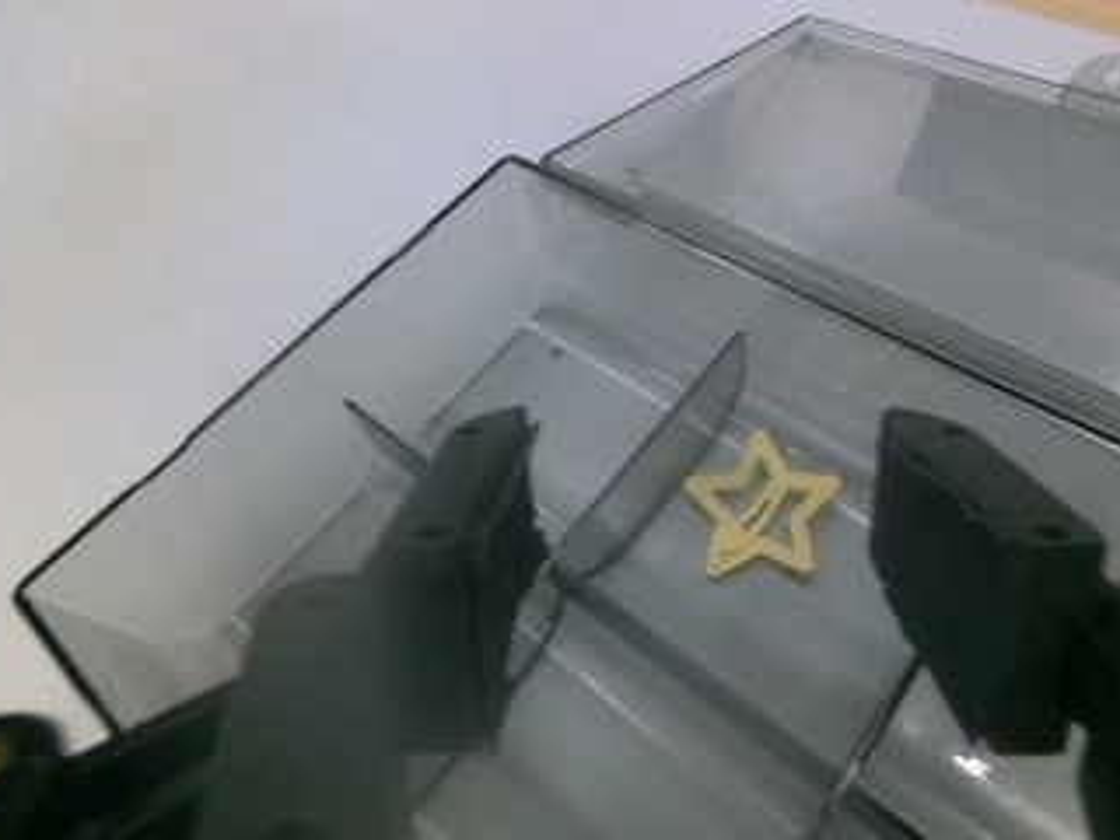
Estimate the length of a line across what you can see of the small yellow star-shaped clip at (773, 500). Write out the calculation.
Actual size ~ 2.6 cm
Edges: (699, 503), (828, 498)
Apparent size = sqrt((828 - 699)**2 + (503 - 498)**2) = 129 px
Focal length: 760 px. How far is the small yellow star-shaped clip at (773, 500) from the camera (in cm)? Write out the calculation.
Distance from the camera = focal length * actual size / apparent size = 760 * 2.6 / 129 = 15.3 cm
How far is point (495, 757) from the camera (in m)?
0.139
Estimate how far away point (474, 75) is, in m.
0.256
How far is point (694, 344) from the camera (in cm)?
17.5
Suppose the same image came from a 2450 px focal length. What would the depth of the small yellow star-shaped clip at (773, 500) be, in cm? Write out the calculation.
Distance from the camera = focal length * actual size / apparent size = 2450 * 2.6 / 129 = 49.4 cm
